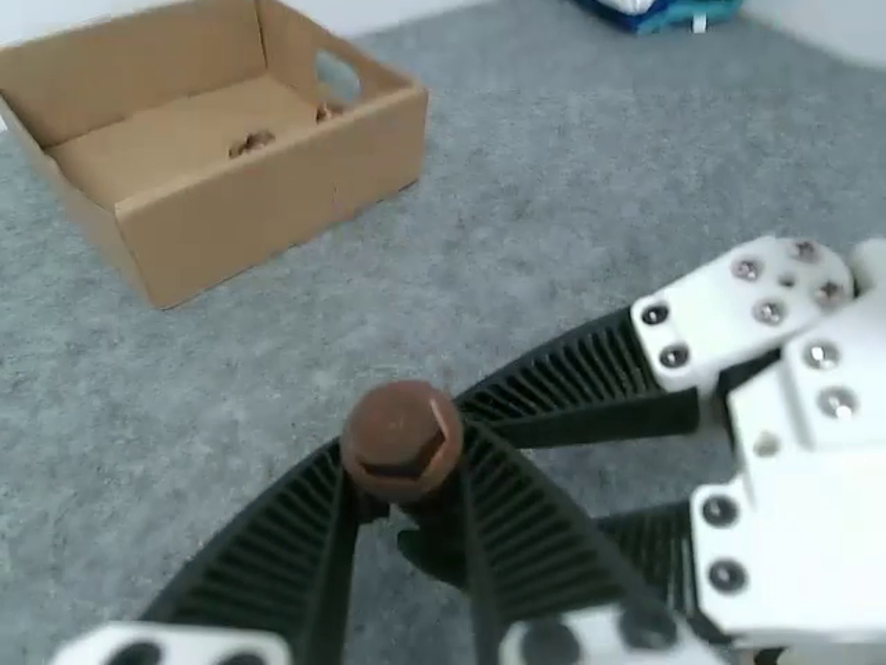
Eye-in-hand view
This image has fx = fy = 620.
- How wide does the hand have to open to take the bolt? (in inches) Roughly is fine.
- 1 in
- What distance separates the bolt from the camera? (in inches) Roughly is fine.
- 5 in
